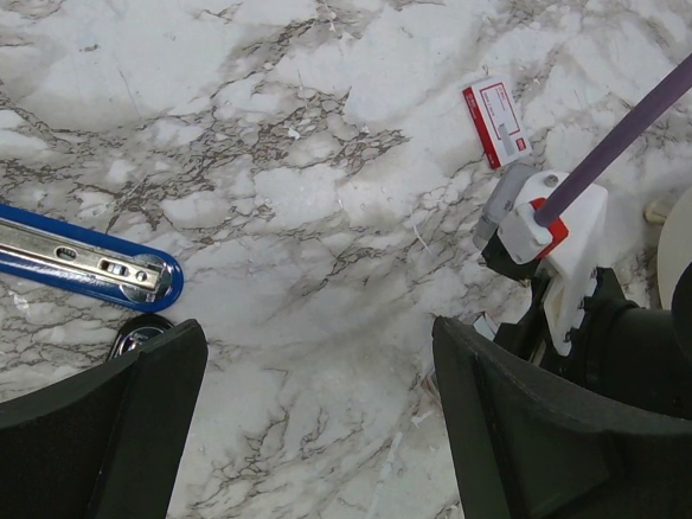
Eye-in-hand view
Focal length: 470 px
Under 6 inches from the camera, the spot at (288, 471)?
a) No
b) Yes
a
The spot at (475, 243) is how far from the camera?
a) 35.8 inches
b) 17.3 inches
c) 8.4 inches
c
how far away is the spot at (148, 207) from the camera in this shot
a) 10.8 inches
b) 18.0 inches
a
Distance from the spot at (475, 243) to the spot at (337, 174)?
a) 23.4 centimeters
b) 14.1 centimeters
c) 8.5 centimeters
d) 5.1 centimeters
b
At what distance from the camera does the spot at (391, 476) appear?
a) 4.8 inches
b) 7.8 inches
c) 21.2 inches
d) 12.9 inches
d
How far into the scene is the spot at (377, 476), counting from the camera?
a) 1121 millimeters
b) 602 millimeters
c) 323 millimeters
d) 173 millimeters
c
